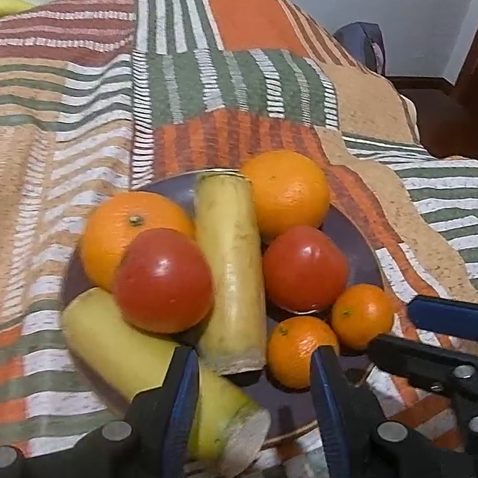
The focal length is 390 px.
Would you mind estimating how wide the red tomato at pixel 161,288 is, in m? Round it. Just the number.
0.04
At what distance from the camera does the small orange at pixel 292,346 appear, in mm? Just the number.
180
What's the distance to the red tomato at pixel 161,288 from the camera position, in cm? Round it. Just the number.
15
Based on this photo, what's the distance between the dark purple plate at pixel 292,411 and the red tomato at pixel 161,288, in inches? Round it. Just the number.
3
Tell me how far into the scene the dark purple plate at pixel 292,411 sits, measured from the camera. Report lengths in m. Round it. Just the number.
0.18
